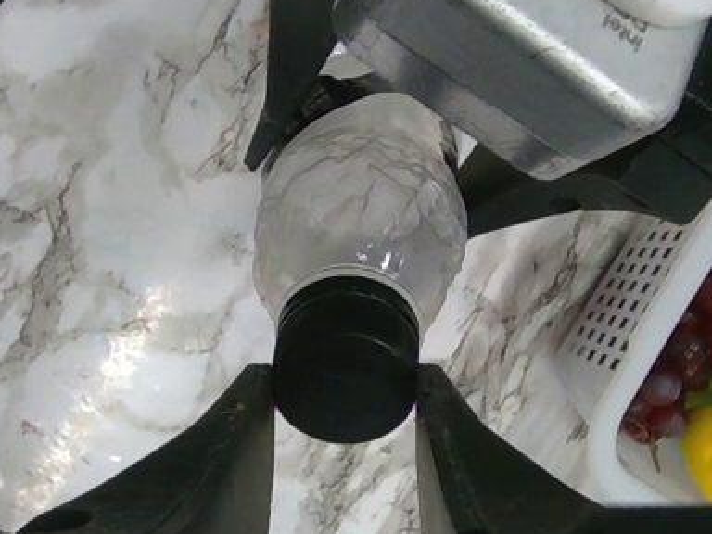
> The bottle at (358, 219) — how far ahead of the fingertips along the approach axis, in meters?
0.039 meters
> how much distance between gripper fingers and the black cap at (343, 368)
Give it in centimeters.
1.4 centimeters
